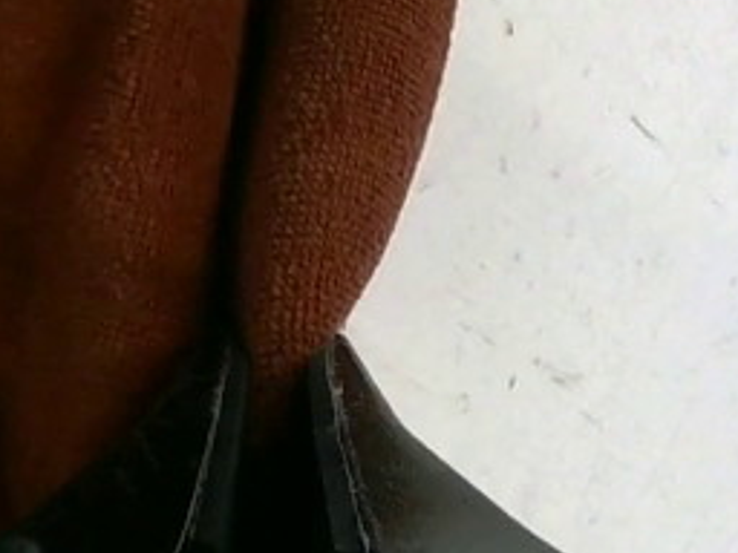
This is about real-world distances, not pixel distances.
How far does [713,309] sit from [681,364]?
0.017m

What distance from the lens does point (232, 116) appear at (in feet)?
0.490

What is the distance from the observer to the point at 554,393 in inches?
9.30

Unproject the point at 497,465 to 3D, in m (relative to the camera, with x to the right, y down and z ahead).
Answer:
(0.025, 0.037, 0.226)

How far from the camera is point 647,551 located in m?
0.262

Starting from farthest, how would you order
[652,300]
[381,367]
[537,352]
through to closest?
[652,300] → [537,352] → [381,367]

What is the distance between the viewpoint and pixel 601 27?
0.240m

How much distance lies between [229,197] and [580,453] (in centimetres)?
12.4

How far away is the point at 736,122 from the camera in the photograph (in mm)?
278

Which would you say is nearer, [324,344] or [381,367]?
[324,344]

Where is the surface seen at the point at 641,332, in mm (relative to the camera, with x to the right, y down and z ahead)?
(60, 12, 256)

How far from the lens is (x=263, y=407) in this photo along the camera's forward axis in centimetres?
13.4

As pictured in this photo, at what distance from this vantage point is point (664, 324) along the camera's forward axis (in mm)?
262

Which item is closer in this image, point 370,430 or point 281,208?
point 370,430

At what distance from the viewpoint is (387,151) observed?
15.3cm

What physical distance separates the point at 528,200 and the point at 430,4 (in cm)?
7.6

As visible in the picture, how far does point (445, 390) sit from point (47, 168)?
96mm

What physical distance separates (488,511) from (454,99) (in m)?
0.130

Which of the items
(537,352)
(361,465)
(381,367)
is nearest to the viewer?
(361,465)

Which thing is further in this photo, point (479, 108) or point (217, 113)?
point (479, 108)

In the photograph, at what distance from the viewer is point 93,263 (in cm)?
14.1

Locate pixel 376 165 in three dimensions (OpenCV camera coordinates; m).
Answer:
(0.001, -0.015, 0.151)

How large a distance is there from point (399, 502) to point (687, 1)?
0.202 m
